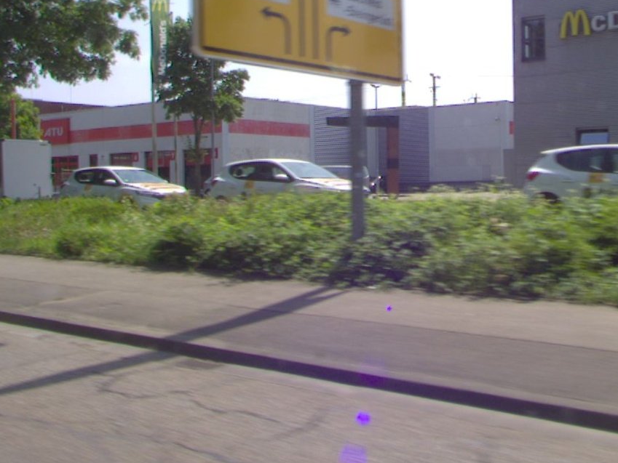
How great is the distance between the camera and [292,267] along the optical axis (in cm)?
1030

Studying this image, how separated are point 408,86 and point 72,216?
9570mm

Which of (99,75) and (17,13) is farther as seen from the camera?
(99,75)

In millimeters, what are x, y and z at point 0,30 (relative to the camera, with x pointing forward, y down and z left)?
(22789, -5883, 9218)

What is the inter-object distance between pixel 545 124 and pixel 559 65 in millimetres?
2162

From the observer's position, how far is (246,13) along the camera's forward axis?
8.03m

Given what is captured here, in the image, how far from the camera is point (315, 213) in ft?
39.2

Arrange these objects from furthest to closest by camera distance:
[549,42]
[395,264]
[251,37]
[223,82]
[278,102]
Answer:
[278,102] → [223,82] → [549,42] → [395,264] → [251,37]

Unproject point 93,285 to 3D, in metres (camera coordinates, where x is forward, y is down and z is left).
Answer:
(10.64, 0.71, 2.97)

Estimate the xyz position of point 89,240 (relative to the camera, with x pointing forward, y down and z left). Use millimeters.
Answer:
(13768, 148, 3945)

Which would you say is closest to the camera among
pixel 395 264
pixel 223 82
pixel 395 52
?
pixel 395 264

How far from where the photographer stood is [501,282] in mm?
8264

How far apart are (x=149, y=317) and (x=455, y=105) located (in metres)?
52.2

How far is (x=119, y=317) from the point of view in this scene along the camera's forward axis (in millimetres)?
8300

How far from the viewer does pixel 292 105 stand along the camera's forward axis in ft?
182

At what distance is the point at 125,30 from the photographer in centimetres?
2356

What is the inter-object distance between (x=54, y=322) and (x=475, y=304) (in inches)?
183

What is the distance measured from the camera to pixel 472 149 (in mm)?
56637

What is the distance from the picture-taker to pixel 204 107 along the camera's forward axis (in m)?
32.8

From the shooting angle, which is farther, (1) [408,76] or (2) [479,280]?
(1) [408,76]

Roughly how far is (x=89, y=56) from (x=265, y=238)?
1658 cm

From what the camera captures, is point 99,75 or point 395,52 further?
point 99,75

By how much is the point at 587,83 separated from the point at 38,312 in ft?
70.3
